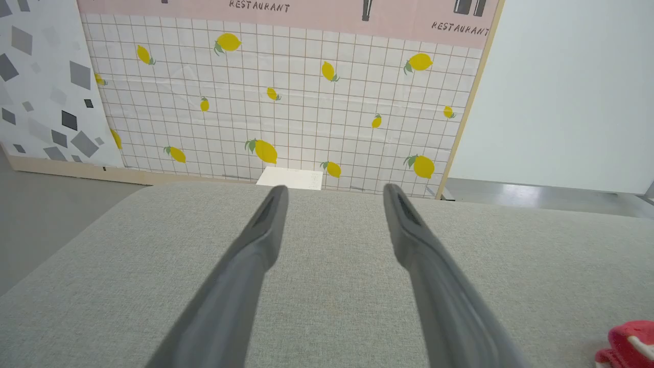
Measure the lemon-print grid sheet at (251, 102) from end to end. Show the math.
True size ≈ 123.3 cm
Edge pixels: (100, 88), (459, 122)
Apparent size = √((459 - 100)² + (122 - 88)²) = 361 px
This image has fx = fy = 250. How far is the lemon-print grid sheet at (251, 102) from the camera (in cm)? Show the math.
Depth = focal length · true size / apparent size = 250 · 123.3 / 361 = 85.4 cm
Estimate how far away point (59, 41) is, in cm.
76.3
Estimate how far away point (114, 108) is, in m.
0.869
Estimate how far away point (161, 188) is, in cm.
44.1
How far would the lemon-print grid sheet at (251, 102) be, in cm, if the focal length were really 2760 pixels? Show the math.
Depth = focal length · true size / apparent size = 2760 · 123.3 / 361 = 942.7 cm
